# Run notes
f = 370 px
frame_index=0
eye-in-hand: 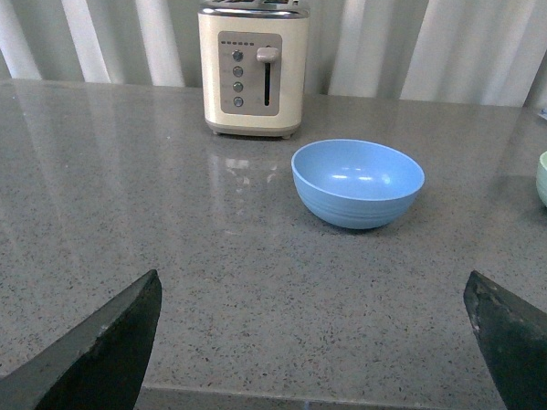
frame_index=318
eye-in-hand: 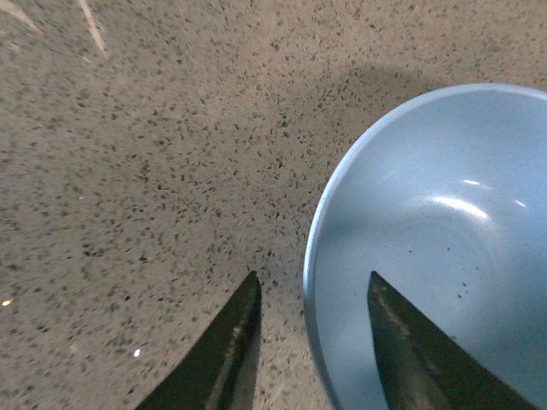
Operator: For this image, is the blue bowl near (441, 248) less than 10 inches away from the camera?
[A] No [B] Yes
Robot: [B] Yes
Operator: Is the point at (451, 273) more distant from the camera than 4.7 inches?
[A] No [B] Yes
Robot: [B] Yes
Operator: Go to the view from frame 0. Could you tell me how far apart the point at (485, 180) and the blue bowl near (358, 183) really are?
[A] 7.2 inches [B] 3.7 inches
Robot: [A] 7.2 inches
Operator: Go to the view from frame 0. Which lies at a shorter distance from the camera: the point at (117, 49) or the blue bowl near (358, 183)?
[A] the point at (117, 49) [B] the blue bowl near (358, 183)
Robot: [B] the blue bowl near (358, 183)
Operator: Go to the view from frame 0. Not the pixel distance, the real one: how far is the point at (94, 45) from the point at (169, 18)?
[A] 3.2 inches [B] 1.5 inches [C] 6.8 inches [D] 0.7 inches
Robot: [C] 6.8 inches
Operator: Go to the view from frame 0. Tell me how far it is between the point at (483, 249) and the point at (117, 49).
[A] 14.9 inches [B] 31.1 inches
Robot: [B] 31.1 inches
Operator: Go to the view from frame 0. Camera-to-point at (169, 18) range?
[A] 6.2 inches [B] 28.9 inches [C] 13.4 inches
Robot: [B] 28.9 inches
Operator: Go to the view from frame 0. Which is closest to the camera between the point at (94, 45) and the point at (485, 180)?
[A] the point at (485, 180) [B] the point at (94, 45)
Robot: [A] the point at (485, 180)
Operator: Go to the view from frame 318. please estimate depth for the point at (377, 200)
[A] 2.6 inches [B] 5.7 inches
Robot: [B] 5.7 inches
